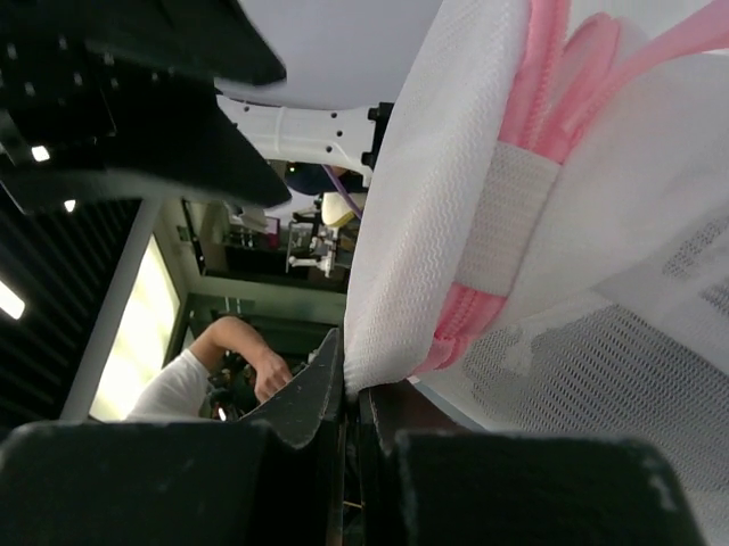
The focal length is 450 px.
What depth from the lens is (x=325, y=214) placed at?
2.079 metres

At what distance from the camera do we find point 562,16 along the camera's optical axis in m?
0.084

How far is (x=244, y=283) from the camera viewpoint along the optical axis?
5.310 m

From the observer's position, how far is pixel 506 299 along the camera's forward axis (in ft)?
0.342

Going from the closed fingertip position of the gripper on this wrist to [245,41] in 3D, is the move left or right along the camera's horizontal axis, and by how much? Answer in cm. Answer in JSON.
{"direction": "left", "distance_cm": 3.6}

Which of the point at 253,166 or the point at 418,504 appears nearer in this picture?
the point at 418,504

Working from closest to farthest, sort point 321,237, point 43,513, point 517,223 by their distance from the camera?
point 43,513
point 517,223
point 321,237

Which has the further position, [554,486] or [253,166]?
[253,166]

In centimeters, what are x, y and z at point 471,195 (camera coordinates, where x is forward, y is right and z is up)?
(8.6, 2.0, 1.6)

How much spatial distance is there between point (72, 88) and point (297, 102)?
0.685m

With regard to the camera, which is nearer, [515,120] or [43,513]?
[43,513]

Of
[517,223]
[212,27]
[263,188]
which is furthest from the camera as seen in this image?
[263,188]

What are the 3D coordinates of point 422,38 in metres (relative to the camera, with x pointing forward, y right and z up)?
(0.701, 0.091, 0.378)

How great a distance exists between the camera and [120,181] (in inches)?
7.61

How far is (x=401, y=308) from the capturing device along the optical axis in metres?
0.090

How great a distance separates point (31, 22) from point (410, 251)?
15.1 cm

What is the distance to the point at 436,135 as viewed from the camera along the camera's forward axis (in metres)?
0.092

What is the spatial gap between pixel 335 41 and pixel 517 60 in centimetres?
72.0

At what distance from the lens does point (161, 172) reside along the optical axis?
0.624 feet

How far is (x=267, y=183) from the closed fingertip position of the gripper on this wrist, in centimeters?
8.2

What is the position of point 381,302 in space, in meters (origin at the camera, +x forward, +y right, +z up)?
(0.092, 0.003, -0.005)

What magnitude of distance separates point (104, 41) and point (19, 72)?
2.13 inches

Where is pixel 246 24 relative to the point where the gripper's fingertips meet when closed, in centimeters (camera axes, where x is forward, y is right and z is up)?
(0.3, -3.7, 10.7)

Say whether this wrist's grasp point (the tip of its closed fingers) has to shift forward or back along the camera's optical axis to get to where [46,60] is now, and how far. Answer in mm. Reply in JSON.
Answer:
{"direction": "forward", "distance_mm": 24}

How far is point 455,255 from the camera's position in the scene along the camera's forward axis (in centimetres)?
8.7

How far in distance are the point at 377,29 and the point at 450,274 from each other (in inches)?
28.30

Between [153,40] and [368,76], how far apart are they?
2.258ft
